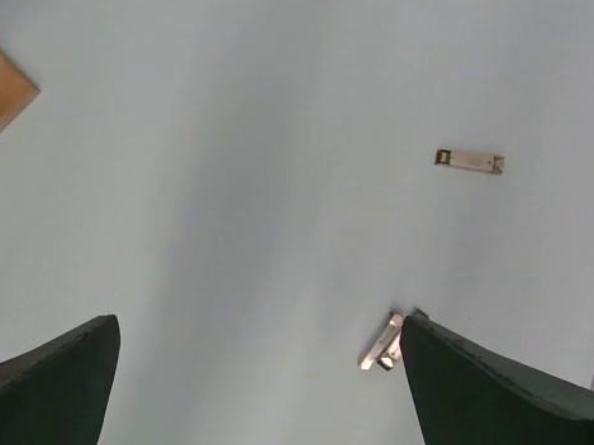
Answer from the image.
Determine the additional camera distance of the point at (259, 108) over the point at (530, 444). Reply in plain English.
The depth of the point at (259, 108) minus the depth of the point at (530, 444) comes out to 15.2 inches.
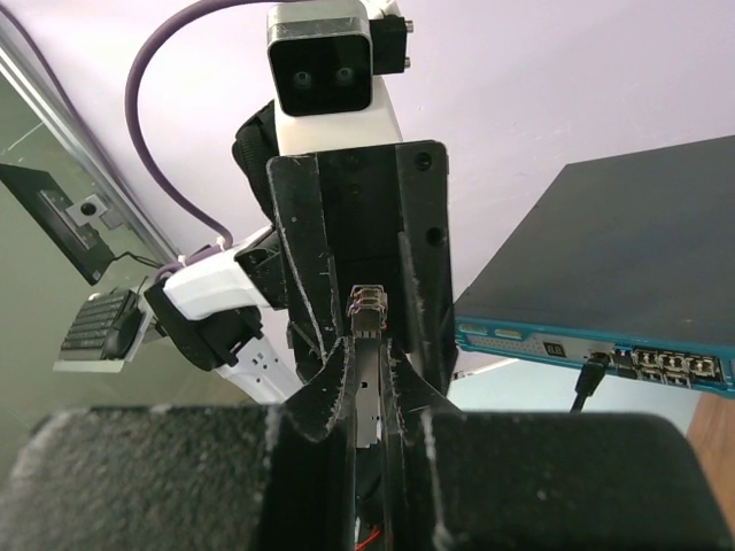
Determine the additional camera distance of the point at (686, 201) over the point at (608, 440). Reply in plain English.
The depth of the point at (686, 201) minus the depth of the point at (608, 440) comes out to 12.5 inches.
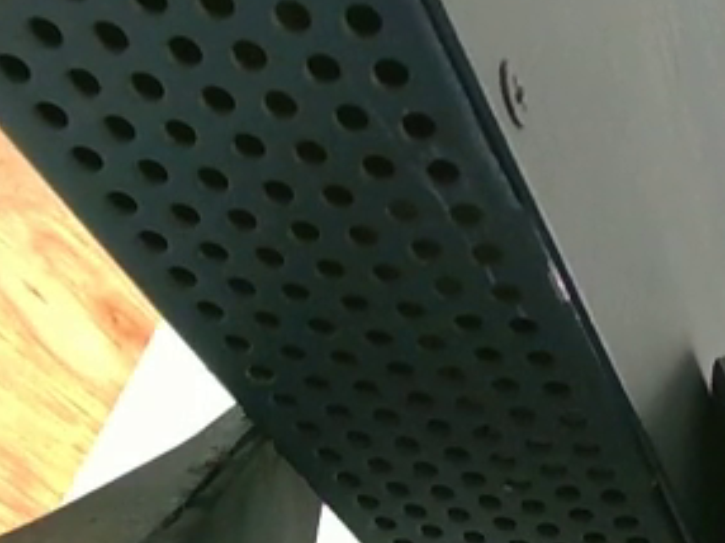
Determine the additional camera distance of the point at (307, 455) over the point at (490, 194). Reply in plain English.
The depth of the point at (307, 455) minus the depth of the point at (490, 194) comes out to 1.3 inches.
